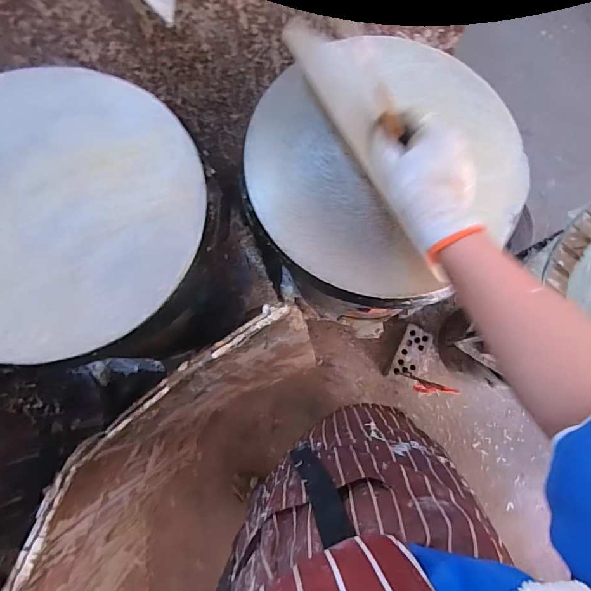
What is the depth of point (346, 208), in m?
0.524
